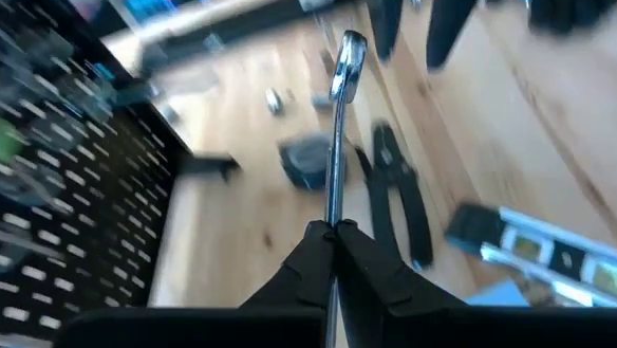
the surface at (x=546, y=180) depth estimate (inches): 11.6
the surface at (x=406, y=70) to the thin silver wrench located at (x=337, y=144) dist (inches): 13.6
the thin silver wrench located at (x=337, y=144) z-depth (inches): 4.4
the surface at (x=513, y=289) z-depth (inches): 9.4
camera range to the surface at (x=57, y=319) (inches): 8.8
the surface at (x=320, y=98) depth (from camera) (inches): 16.9
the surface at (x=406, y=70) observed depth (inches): 16.5
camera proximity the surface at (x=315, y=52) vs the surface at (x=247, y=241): surface at (x=247, y=241)
